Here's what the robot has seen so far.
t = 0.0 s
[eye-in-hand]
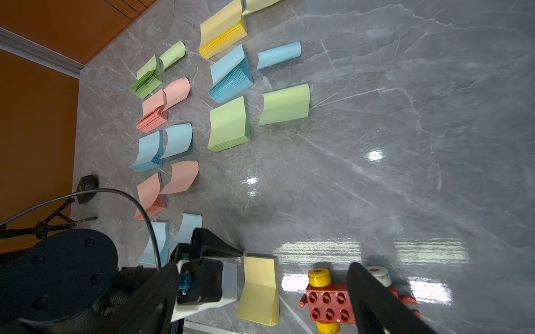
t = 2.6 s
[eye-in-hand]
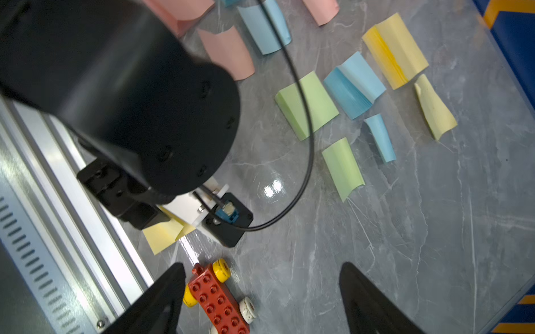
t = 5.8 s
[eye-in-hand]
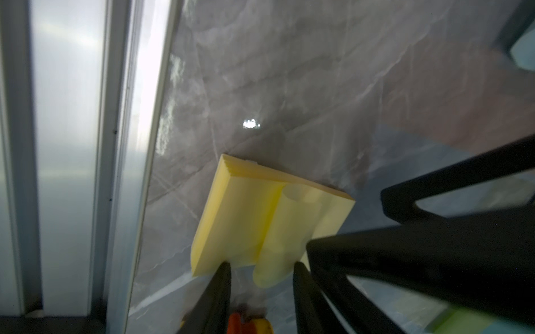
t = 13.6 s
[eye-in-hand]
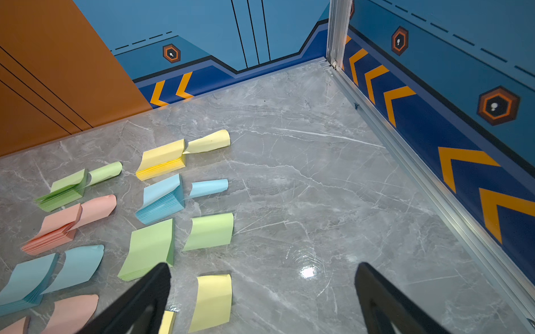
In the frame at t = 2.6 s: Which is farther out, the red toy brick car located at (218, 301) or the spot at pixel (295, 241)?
the spot at pixel (295, 241)

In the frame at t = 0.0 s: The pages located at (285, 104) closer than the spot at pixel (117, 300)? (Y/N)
N

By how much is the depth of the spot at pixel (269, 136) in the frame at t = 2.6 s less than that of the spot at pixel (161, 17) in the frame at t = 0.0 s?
18.1 centimetres

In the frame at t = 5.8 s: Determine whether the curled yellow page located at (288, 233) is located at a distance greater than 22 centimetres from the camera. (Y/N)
N

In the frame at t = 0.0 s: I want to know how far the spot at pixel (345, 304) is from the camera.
roughly 21.8 centimetres

